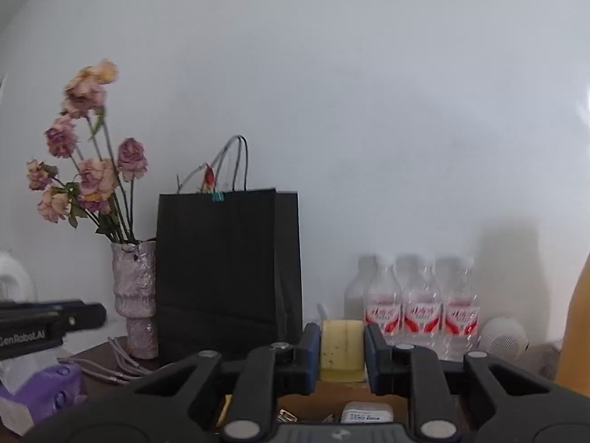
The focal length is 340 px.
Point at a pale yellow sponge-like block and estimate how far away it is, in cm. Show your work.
Pixel: (341, 348)
Endpoints: (341, 382), (343, 319)
Span in the image = √((343 - 341)² + (382 - 319)²) = 63 px
Real span ≈ 2.5 cm
Distance = focal length × real span / span in the image = 340 × 2.5 / 63 = 13.5 cm
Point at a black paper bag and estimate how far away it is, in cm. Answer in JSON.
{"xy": [228, 273], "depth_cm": 50.3}
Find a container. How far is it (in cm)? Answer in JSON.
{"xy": [314, 404], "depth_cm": 41.5}
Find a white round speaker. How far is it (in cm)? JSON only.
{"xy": [506, 338], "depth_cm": 45.5}
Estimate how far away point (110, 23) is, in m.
0.68
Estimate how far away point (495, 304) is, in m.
0.52
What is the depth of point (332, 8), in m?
0.54
